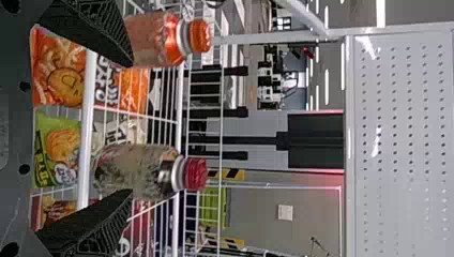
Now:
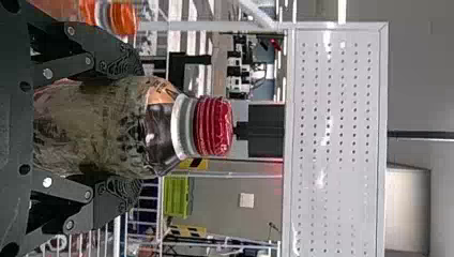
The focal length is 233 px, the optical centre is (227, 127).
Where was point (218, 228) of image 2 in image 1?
[257, 241]
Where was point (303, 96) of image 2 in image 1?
[365, 104]
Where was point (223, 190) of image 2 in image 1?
[260, 201]
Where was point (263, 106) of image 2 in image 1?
[304, 115]
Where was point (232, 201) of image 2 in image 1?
[271, 213]
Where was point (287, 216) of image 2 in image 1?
[352, 232]
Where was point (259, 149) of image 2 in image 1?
[299, 160]
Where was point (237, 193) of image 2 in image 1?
[275, 204]
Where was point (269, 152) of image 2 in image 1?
[310, 163]
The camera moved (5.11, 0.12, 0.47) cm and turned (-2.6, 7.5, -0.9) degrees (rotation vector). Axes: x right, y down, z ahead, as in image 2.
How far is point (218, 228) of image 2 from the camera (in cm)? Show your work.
Same point in image 1: (257, 241)
Lens distortion: small
Without the rotation = (257, 241) rotated by (2.6, -7.5, 0.9) degrees = (224, 228)
Shift in x = 224 - 218 = 6 px, too small to triangulate
Depth: about 206.2 cm
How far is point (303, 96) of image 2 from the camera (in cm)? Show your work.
Same point in image 1: (365, 104)
Lens distortion: small
Without the rotation = (365, 104) rotated by (2.6, -7.5, 0.9) degrees = (328, 97)
Shift in x = 328 - 303 = 25 px
Pixels from centre = 328 - 227 = 101 px
Depth = (focal length * move right - pixels from centre * move ahead) / shift = (233 * 5.11 - 101 * 0.47) / 25 = (1190.63 - 47.47) / 25 = 1143.16 / 25 = 45.7 cm
